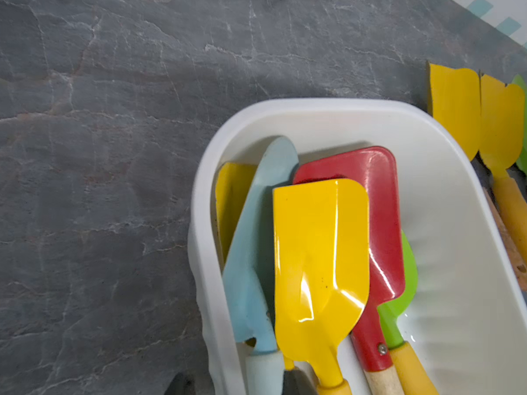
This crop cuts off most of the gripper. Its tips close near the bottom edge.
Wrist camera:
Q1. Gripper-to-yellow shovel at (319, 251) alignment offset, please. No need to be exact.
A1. Right: 42 millimetres, then up: 14 millimetres.

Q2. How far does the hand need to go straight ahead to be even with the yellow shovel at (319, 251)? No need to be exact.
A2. 58 millimetres.

